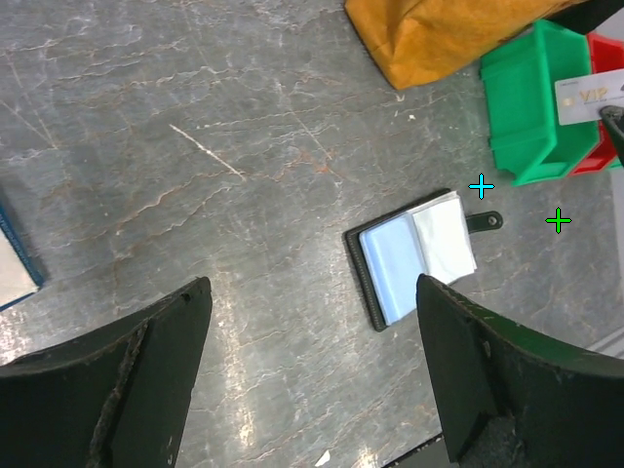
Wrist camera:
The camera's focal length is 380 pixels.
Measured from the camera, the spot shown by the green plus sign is 57.6 cm away.
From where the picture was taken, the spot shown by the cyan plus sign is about 47.6 cm away.
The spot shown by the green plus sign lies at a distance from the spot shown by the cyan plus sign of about 19.4 cm.
